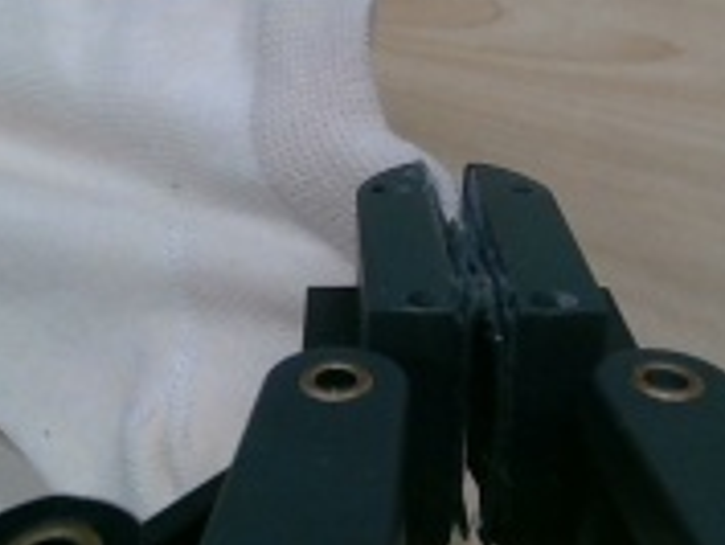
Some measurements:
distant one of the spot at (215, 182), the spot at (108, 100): the spot at (108, 100)
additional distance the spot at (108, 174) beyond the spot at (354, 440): 7.8 cm
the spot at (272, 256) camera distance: 12.1 cm
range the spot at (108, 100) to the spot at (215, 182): 3.3 cm
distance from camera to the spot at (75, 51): 15.9 cm
